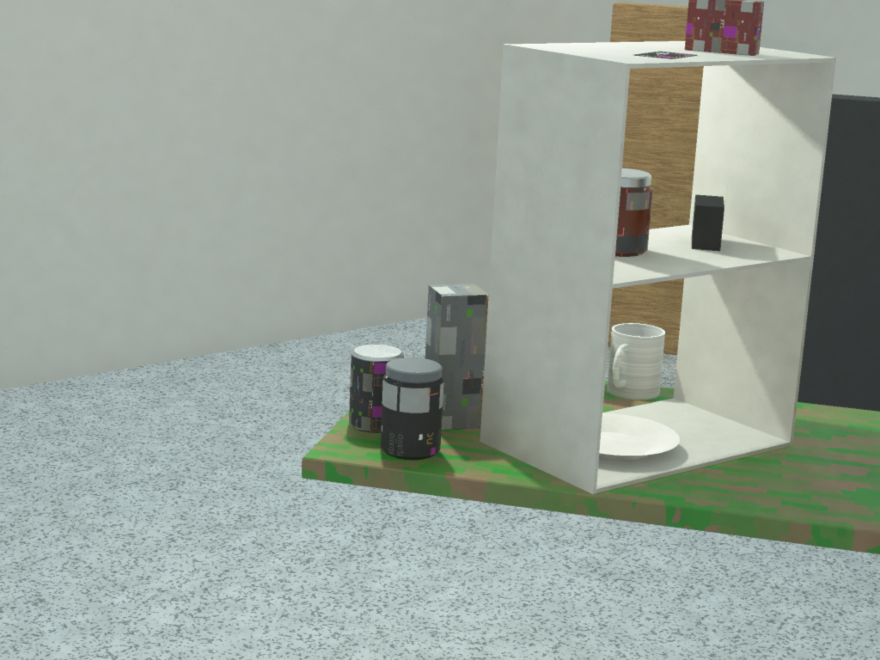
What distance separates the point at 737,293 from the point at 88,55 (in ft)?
8.430

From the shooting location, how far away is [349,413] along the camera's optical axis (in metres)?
2.250

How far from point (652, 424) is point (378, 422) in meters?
0.388

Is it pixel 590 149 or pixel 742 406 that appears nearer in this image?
pixel 590 149

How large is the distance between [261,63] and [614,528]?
1.889 metres

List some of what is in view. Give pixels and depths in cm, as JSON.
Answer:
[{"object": "box", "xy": [458, 350], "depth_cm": 223.1}]

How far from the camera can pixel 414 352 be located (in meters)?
4.976

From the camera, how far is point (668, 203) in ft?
16.348

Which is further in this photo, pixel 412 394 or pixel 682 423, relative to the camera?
pixel 682 423

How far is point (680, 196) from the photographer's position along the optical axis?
496.9cm

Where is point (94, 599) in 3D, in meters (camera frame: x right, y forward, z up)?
(-0.684, 3.155, -0.533)

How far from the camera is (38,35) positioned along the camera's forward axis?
4.244 m

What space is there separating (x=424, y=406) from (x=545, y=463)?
17.6 centimetres

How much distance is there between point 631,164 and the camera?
498.0 cm

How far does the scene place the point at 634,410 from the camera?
7.779 feet

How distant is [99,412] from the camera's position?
4.270 m

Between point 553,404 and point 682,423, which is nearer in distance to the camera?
point 553,404

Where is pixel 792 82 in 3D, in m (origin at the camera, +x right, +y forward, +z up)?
(0.482, 2.181, 0.339)
